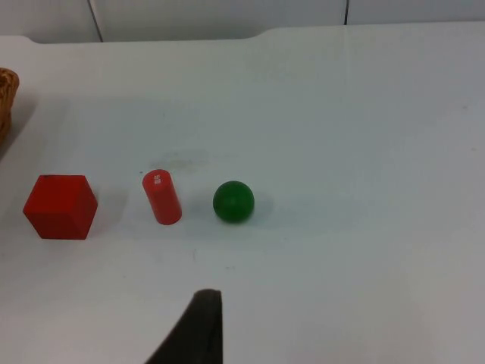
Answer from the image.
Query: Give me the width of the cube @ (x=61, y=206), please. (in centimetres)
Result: It measures about 7.4 cm.
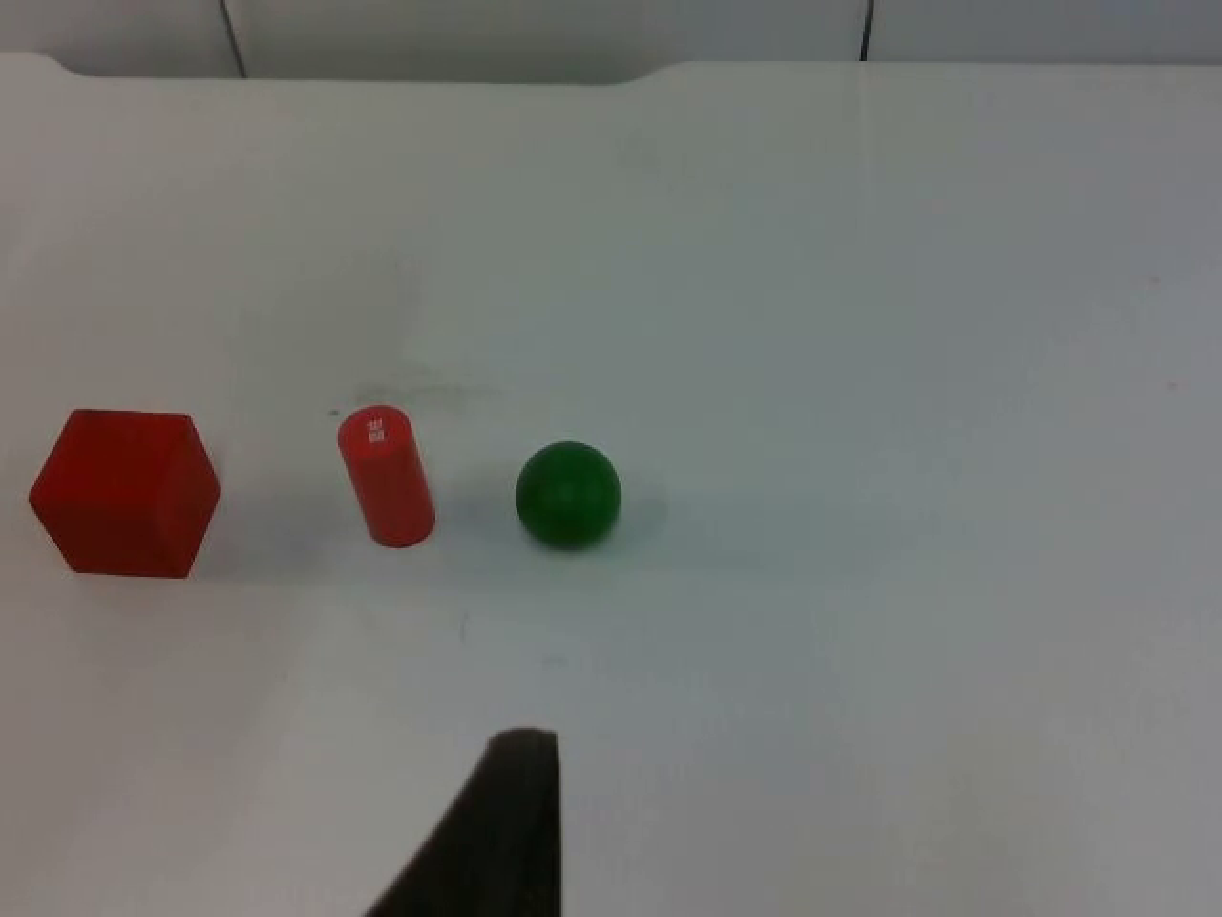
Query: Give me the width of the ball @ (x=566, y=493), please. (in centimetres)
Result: It measures about 4.3 cm.
